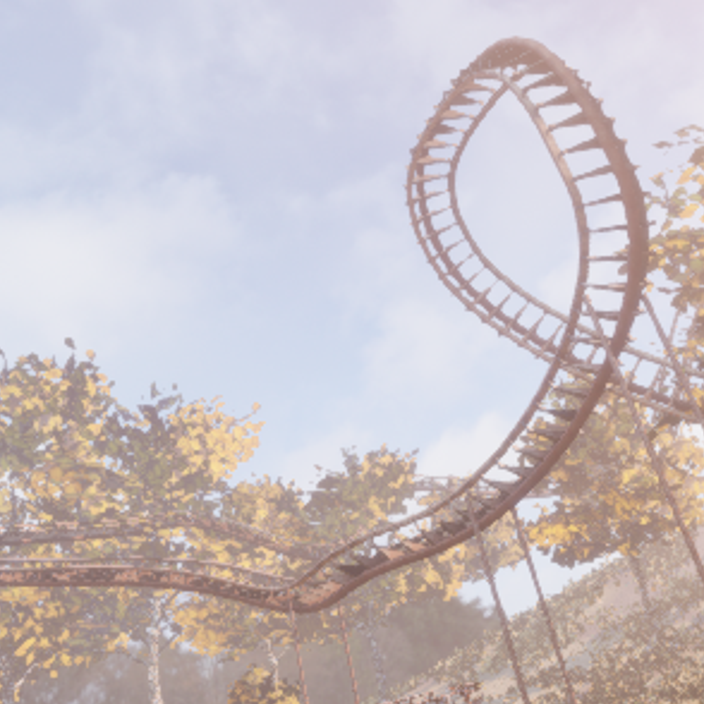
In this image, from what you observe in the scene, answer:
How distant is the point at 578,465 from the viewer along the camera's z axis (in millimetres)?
46915

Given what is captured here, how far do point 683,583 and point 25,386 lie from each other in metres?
63.0

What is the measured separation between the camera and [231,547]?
228 ft

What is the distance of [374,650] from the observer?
63215 mm

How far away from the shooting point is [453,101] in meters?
28.1

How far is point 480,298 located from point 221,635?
158 ft

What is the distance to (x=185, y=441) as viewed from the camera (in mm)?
72774

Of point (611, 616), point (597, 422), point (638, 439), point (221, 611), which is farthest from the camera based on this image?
point (221, 611)

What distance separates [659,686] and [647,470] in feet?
39.5

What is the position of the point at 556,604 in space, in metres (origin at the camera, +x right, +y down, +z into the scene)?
(18.77, 22.44, 70.49)

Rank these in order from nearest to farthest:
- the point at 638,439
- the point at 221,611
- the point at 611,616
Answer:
the point at 638,439 < the point at 611,616 < the point at 221,611

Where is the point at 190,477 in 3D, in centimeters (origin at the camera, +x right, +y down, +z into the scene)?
(-1409, 1078, 7157)

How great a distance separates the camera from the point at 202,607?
7142cm

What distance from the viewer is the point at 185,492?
7443 centimetres

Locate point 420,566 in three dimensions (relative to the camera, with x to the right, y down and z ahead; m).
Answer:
(5.89, 17.22, 64.78)

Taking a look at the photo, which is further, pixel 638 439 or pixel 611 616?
pixel 611 616

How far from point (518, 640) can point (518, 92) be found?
56.9 m

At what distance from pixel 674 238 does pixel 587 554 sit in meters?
21.3

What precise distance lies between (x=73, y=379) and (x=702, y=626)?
191 feet

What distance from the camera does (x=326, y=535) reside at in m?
63.5

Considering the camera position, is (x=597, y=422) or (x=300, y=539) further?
(x=300, y=539)

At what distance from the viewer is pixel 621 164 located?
64.9 feet

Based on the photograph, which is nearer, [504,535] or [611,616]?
[611,616]
